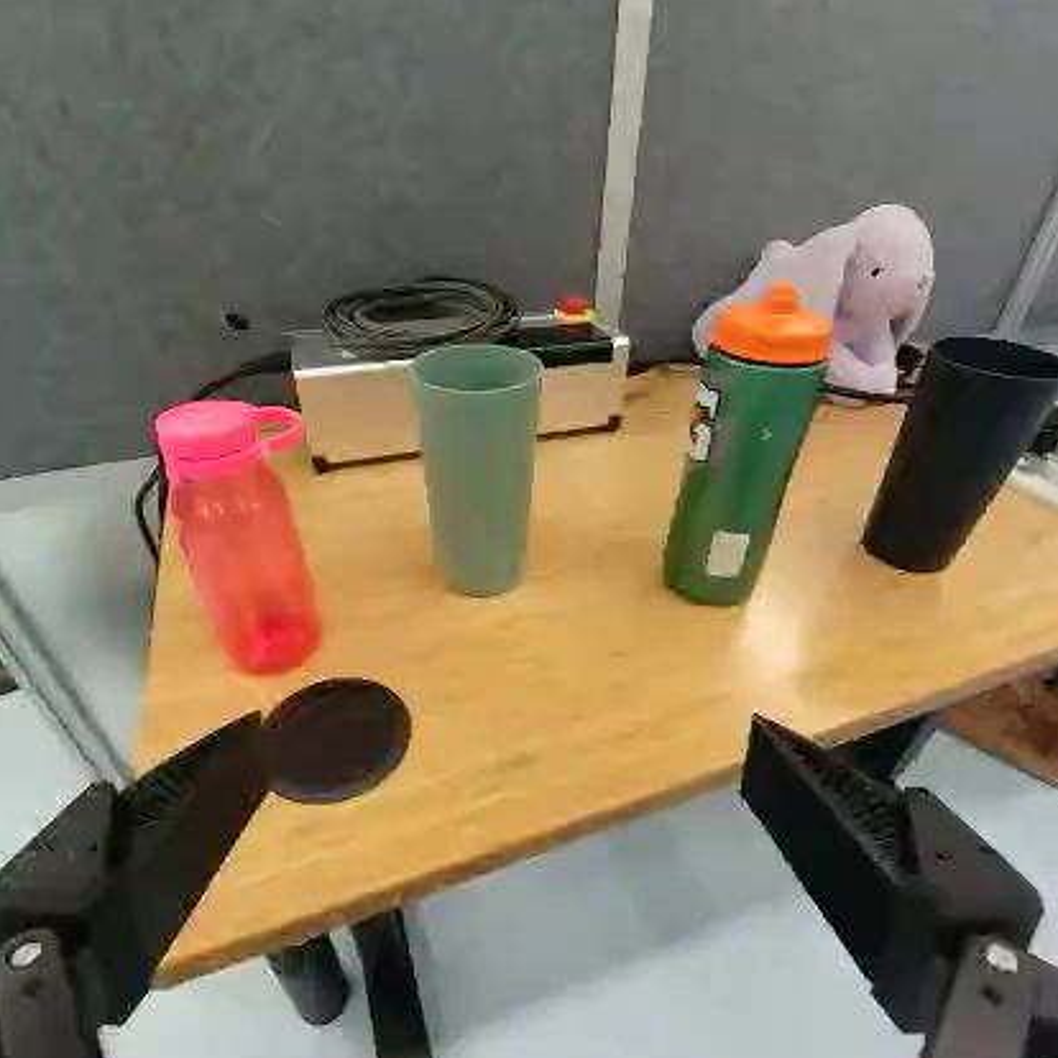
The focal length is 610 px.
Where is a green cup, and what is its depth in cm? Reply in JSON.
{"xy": [461, 463], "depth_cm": 40.5}
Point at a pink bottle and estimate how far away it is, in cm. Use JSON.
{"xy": [226, 499], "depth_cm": 34.1}
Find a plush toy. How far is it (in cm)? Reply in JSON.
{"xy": [862, 272], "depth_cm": 69.6}
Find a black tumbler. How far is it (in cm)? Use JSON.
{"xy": [982, 399], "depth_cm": 41.8}
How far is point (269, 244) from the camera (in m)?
0.675
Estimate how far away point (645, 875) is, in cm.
103.3
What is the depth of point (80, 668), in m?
0.902
